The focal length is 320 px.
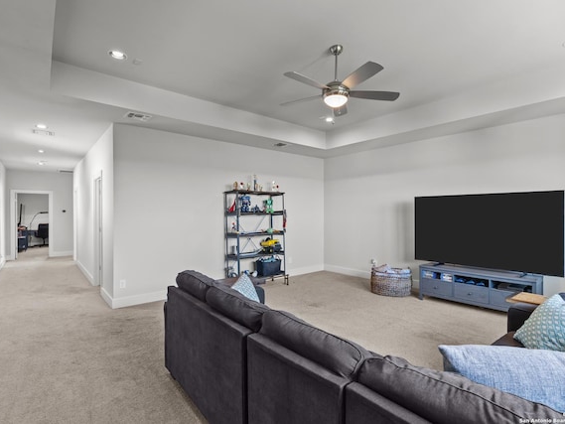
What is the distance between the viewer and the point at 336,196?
6816 mm

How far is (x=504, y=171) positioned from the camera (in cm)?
444

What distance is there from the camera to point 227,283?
2.98m

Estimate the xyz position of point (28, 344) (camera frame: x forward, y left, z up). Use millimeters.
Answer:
(3212, 2499, -1299)

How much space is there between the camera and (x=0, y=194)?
24.9ft

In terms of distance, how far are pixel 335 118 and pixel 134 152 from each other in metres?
3.15

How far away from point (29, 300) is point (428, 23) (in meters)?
6.12

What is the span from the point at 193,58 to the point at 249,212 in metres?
2.83

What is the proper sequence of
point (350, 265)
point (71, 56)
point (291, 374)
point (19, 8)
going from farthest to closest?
point (350, 265), point (71, 56), point (19, 8), point (291, 374)

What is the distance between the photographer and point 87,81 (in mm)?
3578

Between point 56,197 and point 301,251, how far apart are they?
8007 millimetres

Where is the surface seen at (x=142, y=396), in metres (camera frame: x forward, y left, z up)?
(2.26, 0.97, -1.28)

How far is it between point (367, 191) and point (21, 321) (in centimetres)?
553

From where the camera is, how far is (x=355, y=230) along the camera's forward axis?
6.37m

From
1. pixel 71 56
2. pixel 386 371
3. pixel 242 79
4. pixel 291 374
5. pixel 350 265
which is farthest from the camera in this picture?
pixel 350 265

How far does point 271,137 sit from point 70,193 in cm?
799

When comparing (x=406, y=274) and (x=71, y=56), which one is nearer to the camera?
(x=71, y=56)

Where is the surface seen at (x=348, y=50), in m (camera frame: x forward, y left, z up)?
(3.12, -0.64, 1.57)

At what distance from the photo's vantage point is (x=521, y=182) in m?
4.31

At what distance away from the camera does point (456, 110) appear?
428 centimetres

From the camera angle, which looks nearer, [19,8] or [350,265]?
[19,8]

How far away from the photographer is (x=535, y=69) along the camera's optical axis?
139 inches

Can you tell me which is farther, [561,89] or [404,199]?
[404,199]
